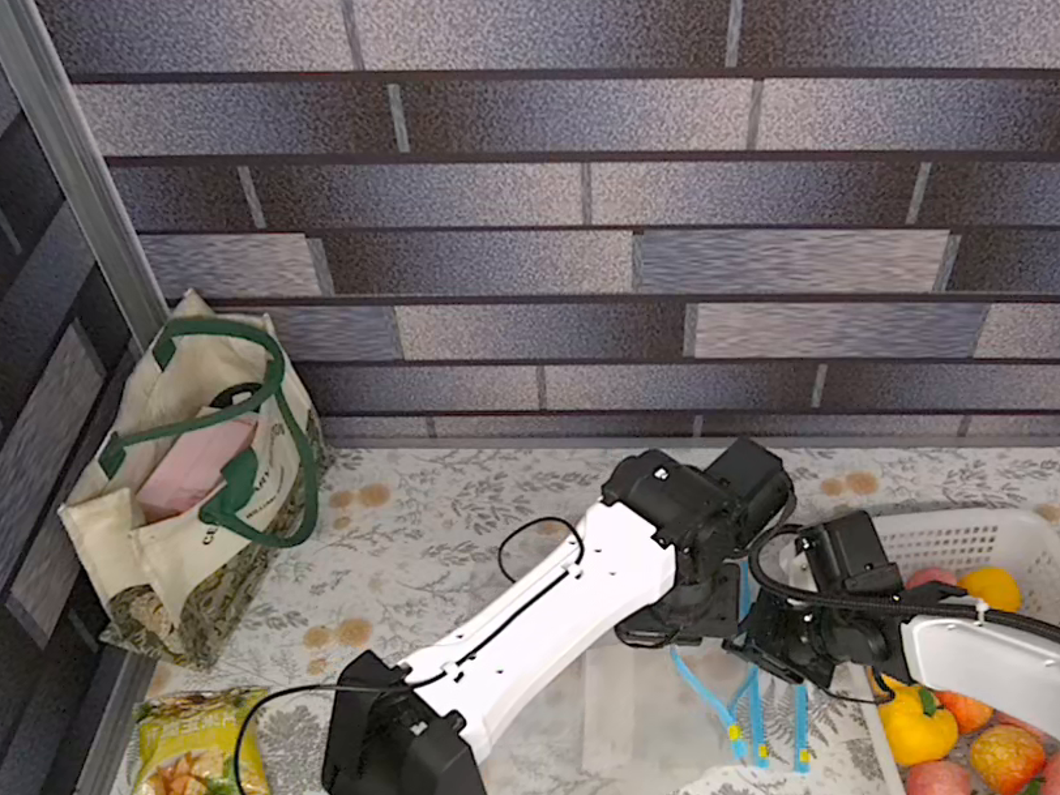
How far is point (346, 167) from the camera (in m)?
0.981
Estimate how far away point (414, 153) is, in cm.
96.6
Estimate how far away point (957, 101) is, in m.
0.940
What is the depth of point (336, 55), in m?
0.897
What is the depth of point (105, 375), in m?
1.038
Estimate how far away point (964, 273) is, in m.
1.095
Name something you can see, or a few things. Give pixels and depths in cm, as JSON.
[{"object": "canvas tote bag green handles", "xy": [213, 474], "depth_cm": 92.1}]
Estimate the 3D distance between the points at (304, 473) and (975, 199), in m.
0.797
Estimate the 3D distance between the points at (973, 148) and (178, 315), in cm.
87.5
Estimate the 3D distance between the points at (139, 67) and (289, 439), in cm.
38.3
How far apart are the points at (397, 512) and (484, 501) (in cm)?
10.8
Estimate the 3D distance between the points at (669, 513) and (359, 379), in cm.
71.2
